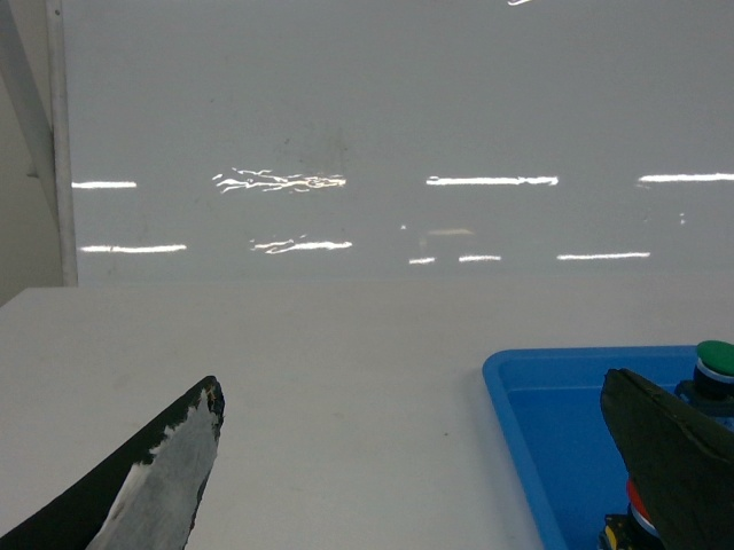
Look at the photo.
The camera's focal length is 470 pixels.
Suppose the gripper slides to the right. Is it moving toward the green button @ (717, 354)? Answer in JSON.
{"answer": true}
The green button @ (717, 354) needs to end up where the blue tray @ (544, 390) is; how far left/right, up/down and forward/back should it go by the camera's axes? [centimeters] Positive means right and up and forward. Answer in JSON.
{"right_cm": -9.6, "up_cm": -4.6, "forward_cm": 8.9}
